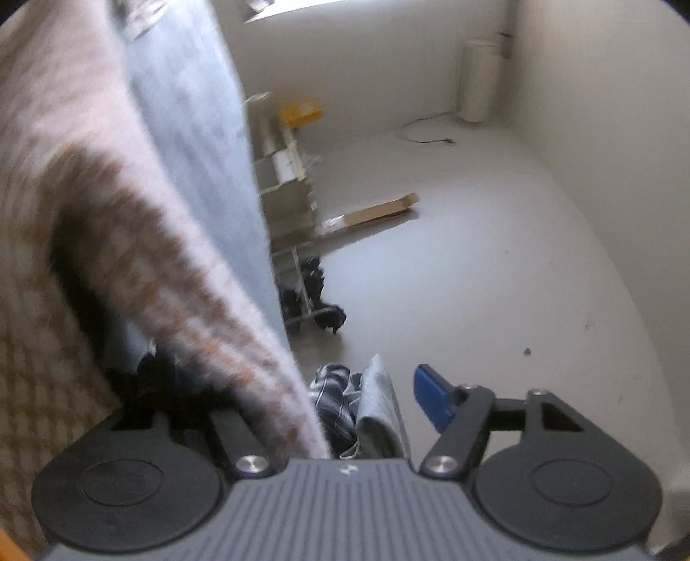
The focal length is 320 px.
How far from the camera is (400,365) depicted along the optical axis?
1.730 meters

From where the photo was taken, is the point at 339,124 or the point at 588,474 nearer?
the point at 588,474

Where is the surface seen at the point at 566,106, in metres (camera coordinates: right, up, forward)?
(1.727, 1.514, 1.775)

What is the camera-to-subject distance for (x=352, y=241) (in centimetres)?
207.0

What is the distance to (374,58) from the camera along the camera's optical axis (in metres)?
1.997

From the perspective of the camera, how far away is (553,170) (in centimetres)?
225.3

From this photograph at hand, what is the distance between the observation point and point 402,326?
1819mm

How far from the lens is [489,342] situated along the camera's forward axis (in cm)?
174.1

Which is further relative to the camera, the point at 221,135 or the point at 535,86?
the point at 535,86

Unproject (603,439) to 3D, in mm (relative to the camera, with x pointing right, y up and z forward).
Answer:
(65, -36, 56)

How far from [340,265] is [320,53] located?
1.575m

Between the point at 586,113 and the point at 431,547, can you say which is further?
the point at 586,113

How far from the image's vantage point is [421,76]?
88.20 inches

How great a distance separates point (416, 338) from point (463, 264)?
58.5cm

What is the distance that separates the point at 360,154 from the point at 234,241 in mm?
2232

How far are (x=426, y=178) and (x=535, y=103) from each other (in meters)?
1.309

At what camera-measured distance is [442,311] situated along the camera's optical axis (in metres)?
1.840

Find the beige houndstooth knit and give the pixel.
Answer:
[142,242]
